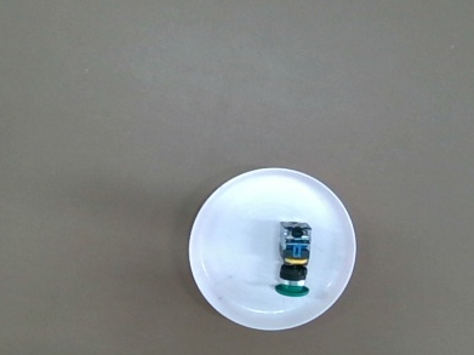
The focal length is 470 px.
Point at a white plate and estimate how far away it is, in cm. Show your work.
Location: (234, 235)
Opposite edges: (214, 307), (330, 190)
Apparent size = sqrt((330 - 214)^2 + (307 - 190)^2) = 165 px
Real size: about 18.6 cm
Distance = focal length * real size / apparent size = 470 * 18.6 / 165 = 53.0 cm
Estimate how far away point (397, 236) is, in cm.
53.9
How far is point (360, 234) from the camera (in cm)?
53.9
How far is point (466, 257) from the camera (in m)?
0.542
